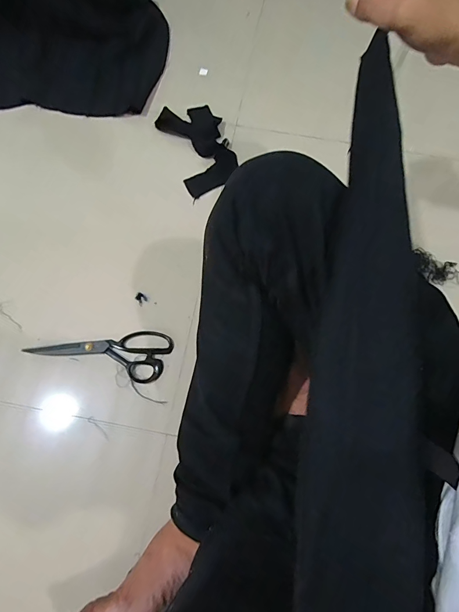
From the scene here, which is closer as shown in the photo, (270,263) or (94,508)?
(270,263)

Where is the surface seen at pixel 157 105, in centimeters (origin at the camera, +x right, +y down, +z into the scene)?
(-14.3, -39.8, 70.2)

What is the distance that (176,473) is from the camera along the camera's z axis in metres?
0.45

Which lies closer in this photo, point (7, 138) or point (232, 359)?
point (232, 359)

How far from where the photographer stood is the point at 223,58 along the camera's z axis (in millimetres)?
762

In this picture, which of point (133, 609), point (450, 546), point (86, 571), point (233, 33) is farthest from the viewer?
point (233, 33)

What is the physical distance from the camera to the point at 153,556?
1.388 feet

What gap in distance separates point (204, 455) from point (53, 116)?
0.68 m

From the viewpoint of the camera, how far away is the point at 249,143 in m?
0.69

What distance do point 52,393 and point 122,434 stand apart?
0.414 feet

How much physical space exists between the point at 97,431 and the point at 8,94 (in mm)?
747

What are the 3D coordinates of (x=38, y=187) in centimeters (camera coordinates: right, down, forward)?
(-36.1, -22.5, 66.7)

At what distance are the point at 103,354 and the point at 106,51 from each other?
65.7cm

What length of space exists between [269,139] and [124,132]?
0.937 feet

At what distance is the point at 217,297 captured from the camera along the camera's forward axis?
15.10 inches

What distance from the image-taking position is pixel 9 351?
563 millimetres

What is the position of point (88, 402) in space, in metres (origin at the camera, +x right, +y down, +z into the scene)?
(-0.218, 0.148, 0.543)

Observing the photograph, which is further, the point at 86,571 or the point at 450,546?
the point at 86,571

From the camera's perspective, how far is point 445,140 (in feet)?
2.31

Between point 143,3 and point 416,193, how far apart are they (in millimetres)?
680

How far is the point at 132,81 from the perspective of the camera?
802mm

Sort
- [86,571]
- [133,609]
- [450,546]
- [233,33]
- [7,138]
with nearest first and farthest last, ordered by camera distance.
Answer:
[450,546] → [133,609] → [86,571] → [7,138] → [233,33]

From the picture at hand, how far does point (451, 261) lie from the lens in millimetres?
620
